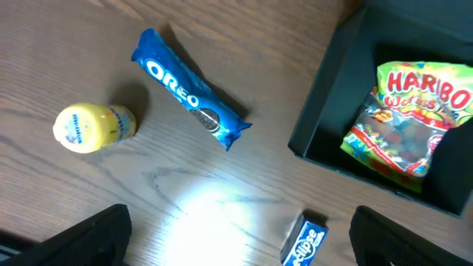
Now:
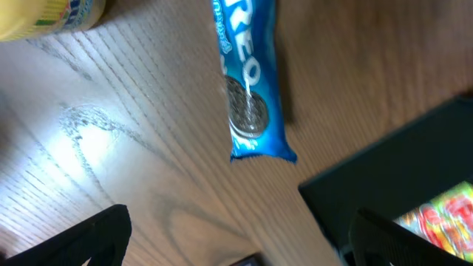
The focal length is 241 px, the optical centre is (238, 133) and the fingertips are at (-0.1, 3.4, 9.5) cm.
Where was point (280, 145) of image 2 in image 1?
[235, 124]
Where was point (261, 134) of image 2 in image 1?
[220, 124]
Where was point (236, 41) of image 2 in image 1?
[178, 94]
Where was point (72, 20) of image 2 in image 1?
[123, 128]
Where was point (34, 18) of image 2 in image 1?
[108, 131]
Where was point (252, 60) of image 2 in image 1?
[189, 96]
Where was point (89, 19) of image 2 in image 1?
[130, 127]
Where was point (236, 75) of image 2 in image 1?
[189, 107]
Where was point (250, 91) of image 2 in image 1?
[198, 109]
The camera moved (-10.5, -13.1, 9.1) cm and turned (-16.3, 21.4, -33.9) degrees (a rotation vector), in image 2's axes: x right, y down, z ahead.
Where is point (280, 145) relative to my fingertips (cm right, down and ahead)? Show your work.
Same point in image 1: (235, 124)
Lens distortion: small
With the camera's turn undone = (235, 124) rotated by (16.3, -21.4, 33.9) degrees = (171, 24)
Shift in y = 24 − 145 = -121 px
Pixels from centre = 24 − 133 = -109 px
Depth = (focal length × move down − pixels from centre × move ahead) ÷ shift = (241 × (-13.1) − (-109) × 9.1) ÷ (-121) = (-3157.1 − (-991.9)) ÷ (-121) = -2165.2 ÷ (-121) = 17.9 cm
Right of the camera = (x − centre x) × depth ÷ focal length = (280 − 238) × 17.9 ÷ 241 = 3.1 cm
Down from the camera = (y − centre y) × depth ÷ focal length = (145 − 133) × 17.9 ÷ 241 = 0.9 cm
From the fingertips = (right, down, depth) − fingertips = (3.1, 0.9, 17.9) − (-0.1, 3.4, 9.5) = (3.2, -2.5, 8.4) cm
Between the fingers? no
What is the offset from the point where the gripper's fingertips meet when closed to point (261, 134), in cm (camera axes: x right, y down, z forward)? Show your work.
Same point in image 1: (220, 124)
Lens distortion: small
With the camera's turn undone = (220, 124) rotated by (16.3, -21.4, 33.9) degrees = (155, 12)
Shift in y = 12 − 134 = -122 px
Pixels from centre = 12 − 133 = -121 px
Depth = (focal length × move down − pixels from centre × move ahead) ÷ shift = (241 × (-13.1) − (-121) × 9.1) ÷ (-122) = (-3157.1 − (-1101.1)) ÷ (-122) = -2056 ÷ (-122) = 16.9 cm
Right of the camera = (x − centre x) × depth ÷ focal length = (261 − 238) × 16.9 ÷ 241 = 1.6 cm
Down from the camera = (y − centre y) × depth ÷ focal length = (134 − 133) × 16.9 ÷ 241 = 0.1 cm
From the fingertips = (right, down, depth) − fingertips = (1.6, 0.1, 16.9) − (-0.1, 3.4, 9.5) = (1.7, -3.3, 7.4) cm
Between the fingers? no
